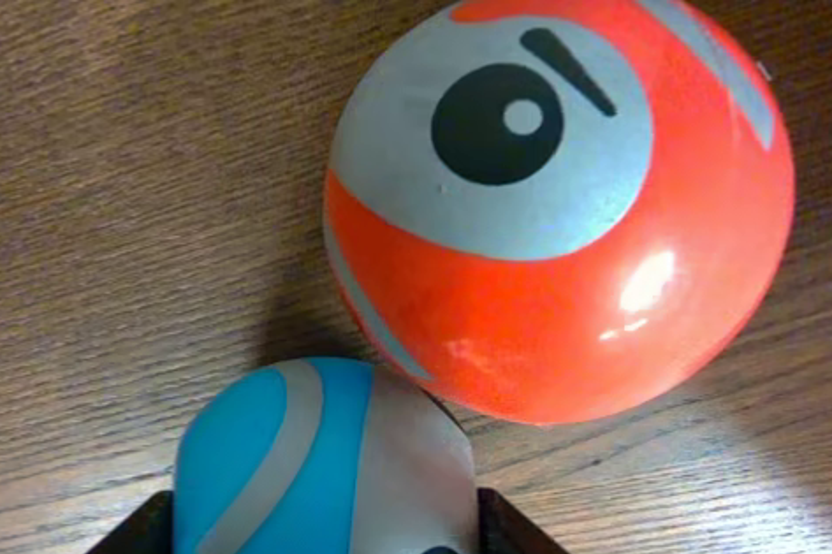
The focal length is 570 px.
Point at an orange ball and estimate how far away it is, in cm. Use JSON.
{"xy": [561, 174], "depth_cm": 5.4}
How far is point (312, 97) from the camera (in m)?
0.11
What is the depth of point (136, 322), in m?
0.13
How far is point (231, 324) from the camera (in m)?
0.12
